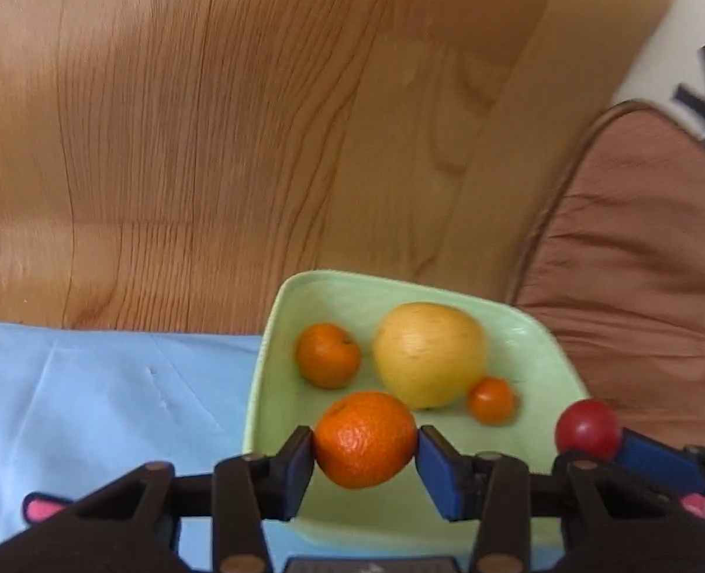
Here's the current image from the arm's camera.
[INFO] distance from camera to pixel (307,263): 11.8 inches
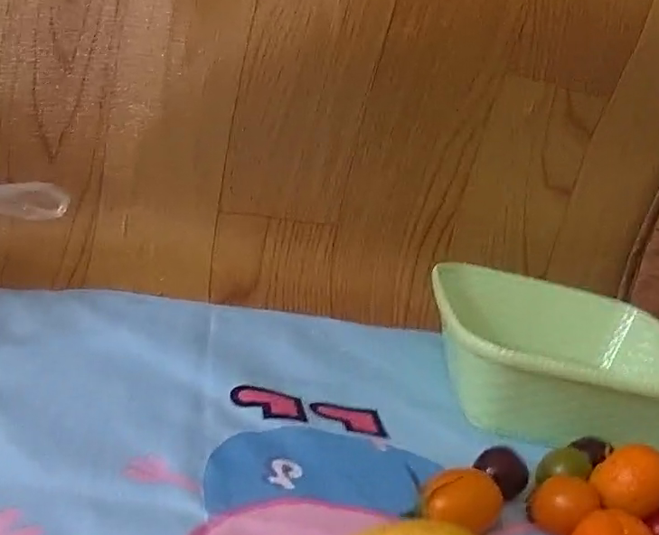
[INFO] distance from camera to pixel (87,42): 16.5 inches
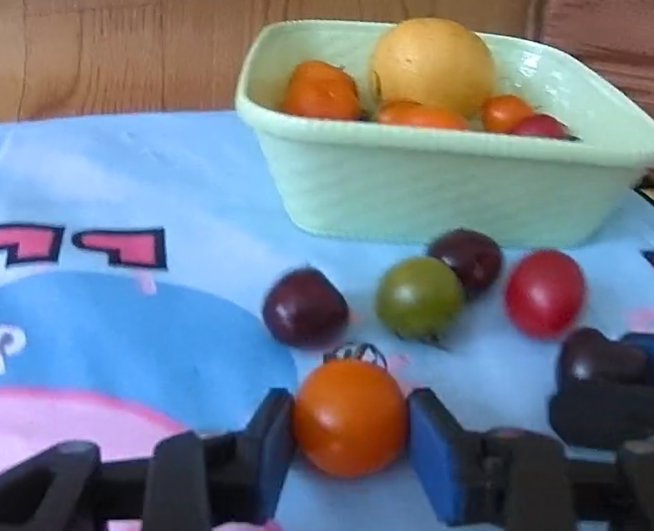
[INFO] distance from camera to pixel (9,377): 6.6 inches
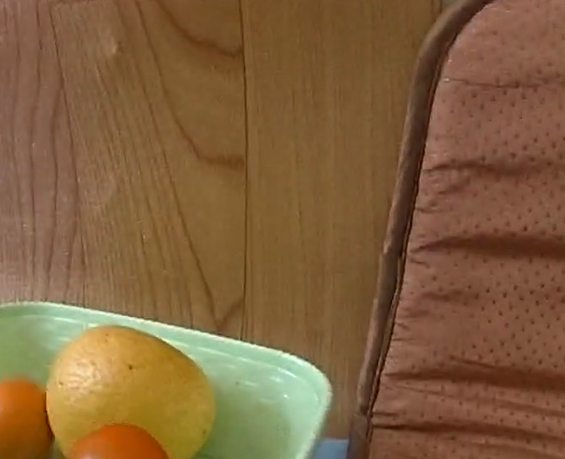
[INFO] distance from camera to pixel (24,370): 10.3 inches
